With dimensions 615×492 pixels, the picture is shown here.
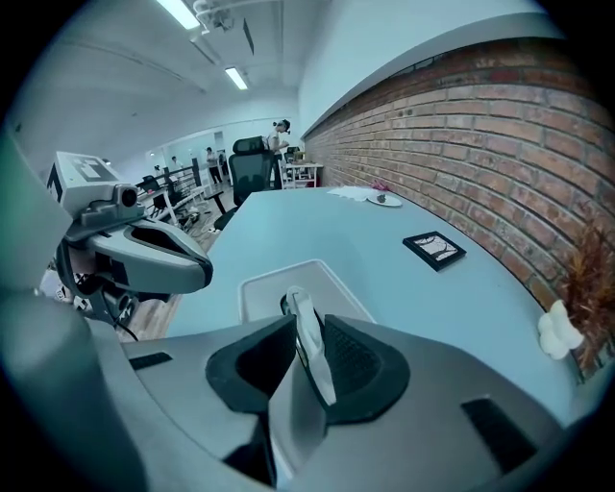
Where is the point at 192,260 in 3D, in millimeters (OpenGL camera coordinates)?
(-91, -12, -95)

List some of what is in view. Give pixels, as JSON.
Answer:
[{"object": "white tissue", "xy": [310, 337]}]

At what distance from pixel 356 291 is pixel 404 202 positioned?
617mm

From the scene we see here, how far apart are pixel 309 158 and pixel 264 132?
5.839ft

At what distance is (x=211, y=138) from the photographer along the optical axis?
3.391 meters

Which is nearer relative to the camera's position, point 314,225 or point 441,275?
point 441,275

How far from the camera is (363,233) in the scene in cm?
37.1

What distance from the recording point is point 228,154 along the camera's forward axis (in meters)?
3.691

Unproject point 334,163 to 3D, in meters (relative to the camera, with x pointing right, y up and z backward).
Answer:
(0.316, 1.025, -1.670)

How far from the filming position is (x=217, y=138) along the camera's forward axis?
135.11 inches

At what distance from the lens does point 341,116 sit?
4.007ft

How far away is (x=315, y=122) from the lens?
182.3 cm

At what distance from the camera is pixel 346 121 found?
1.146 meters

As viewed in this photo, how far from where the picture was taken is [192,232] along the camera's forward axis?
6.264 feet

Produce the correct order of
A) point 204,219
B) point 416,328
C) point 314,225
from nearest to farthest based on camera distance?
point 416,328 → point 314,225 → point 204,219

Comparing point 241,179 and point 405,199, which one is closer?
point 405,199

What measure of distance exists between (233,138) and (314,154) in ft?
9.256

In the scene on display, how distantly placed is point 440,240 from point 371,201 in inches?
13.06
